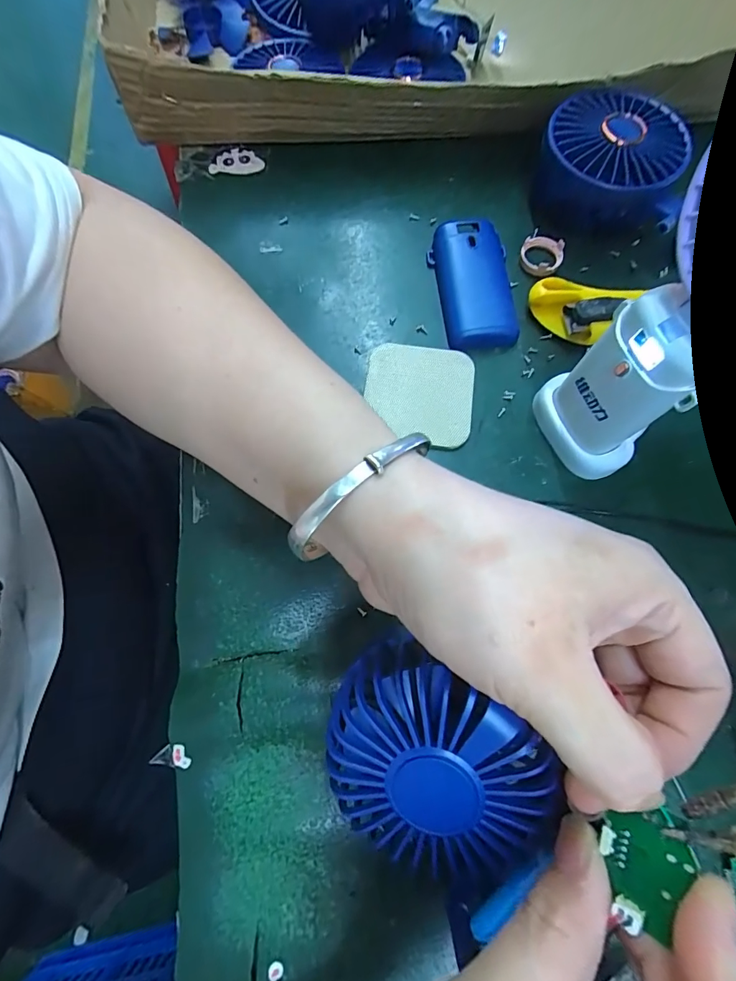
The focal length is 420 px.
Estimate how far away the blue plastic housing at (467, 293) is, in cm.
27.4
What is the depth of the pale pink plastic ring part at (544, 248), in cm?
28.4
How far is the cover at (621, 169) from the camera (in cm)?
28.0
